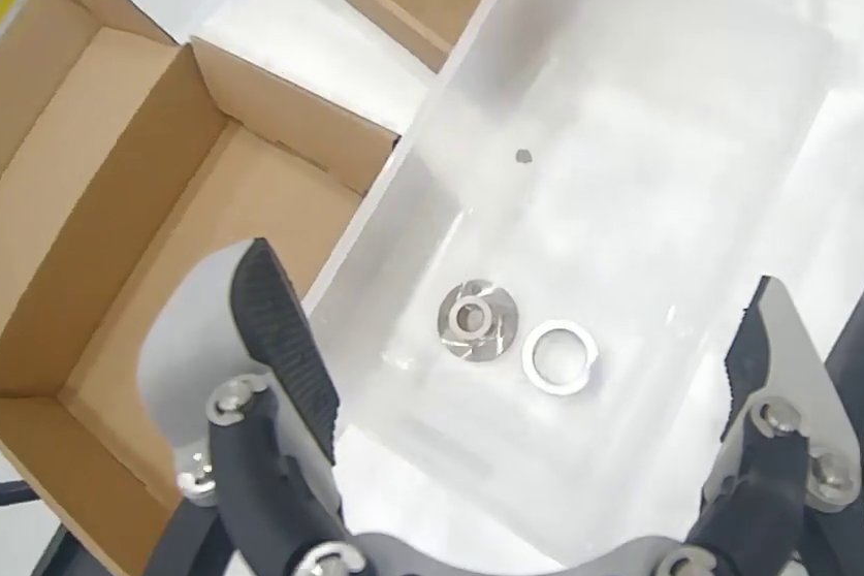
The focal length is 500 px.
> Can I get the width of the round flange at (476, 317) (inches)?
2.2 in
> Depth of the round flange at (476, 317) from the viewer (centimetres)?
34.3 cm
